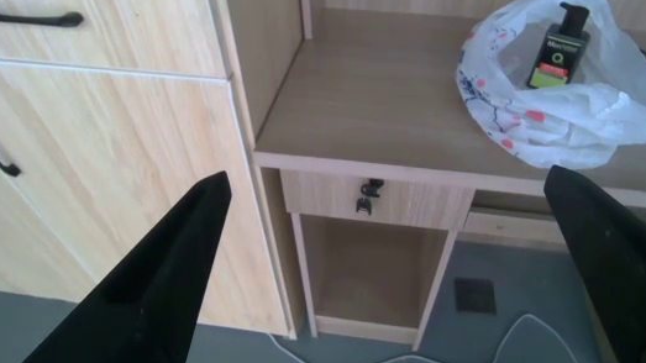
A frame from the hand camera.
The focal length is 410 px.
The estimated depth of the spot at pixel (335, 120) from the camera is 0.59m.
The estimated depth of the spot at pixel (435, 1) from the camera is 0.77m.
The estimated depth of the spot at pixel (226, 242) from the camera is 0.71m.
